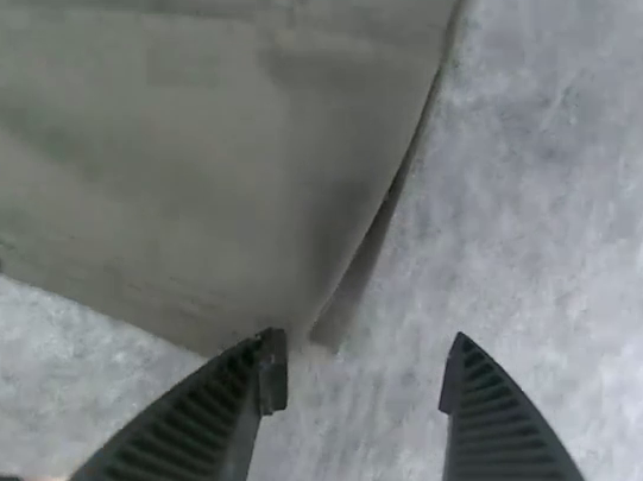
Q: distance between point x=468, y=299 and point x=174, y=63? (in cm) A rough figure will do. About 11 cm apart.
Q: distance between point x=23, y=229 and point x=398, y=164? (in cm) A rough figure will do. About 10 cm apart.
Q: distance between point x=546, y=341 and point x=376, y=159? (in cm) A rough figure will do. About 8 cm apart.
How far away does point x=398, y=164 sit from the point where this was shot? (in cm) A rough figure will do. 15 cm, roughly.
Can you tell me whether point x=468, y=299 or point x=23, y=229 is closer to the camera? The nearer one is point x=23, y=229.
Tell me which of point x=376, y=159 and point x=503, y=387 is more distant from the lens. Probably point x=376, y=159.
